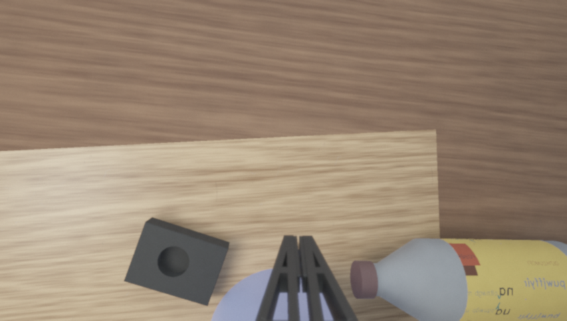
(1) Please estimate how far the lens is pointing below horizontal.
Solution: Approximately 83°.
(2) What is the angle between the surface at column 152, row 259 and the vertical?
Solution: Approximately 90°.
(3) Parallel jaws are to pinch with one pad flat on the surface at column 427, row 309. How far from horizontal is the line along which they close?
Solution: Approximately 51°.
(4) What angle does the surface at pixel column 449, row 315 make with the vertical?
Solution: Approximately 61°.
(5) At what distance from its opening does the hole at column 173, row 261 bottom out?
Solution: Approximately 10 millimetres.
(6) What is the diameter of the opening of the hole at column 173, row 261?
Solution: Approximately 26 millimetres.
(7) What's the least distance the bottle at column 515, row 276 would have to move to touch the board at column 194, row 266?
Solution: Approximately 107 millimetres.
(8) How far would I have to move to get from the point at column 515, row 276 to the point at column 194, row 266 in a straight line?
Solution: Approximately 254 millimetres.
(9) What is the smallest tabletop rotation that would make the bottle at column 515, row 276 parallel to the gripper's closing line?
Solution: Approximately 2°.
